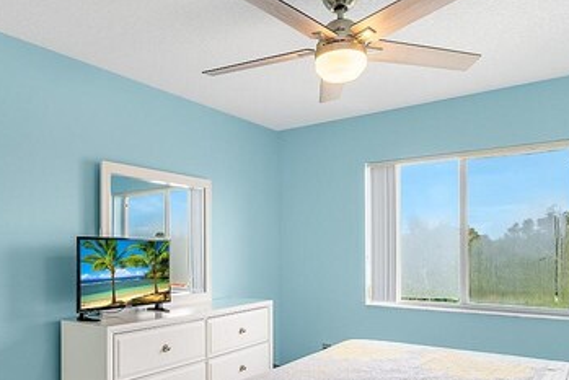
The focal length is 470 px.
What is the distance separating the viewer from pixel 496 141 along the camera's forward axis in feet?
12.5

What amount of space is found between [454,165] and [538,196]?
66 centimetres

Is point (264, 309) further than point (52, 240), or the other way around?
point (264, 309)

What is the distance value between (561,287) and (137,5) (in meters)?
3.40

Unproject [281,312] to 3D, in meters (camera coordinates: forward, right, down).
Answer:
(4.58, -0.04, 1.22)

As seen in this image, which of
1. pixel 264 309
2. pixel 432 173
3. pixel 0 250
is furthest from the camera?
pixel 432 173

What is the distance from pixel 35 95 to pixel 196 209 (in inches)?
57.6

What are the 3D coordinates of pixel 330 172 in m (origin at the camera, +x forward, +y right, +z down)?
(4.51, 0.41, -0.15)

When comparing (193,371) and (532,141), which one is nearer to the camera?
(193,371)

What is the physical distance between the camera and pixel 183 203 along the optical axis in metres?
3.59

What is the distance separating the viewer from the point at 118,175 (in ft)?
9.99

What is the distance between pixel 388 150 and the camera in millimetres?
4240

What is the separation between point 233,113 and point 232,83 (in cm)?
75

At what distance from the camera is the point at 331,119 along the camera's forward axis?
14.8ft

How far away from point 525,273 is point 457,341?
2.39 feet

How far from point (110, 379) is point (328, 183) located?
2761 millimetres

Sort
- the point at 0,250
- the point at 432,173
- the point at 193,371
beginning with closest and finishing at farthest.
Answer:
the point at 0,250
the point at 193,371
the point at 432,173

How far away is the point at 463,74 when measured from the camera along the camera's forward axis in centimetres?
347

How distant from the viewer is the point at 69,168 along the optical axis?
2.79m

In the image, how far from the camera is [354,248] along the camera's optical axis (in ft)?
14.1

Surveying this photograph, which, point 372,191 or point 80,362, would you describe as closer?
point 80,362

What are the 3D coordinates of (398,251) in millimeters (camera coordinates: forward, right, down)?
(4242, 990, 566)

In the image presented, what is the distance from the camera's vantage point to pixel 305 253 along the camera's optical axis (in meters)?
4.54
